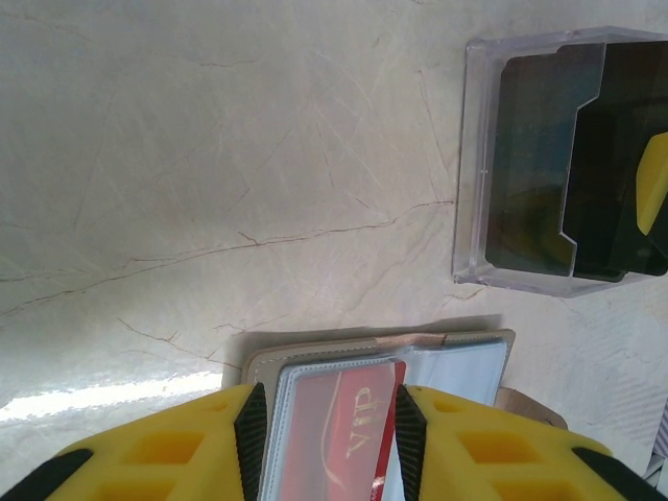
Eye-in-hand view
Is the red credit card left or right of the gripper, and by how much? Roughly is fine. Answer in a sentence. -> It's 5 mm to the right.
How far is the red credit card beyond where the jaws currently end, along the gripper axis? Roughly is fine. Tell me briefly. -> 44 mm or so.
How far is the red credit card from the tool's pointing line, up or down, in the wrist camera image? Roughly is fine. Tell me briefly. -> Target offset 58 mm down.
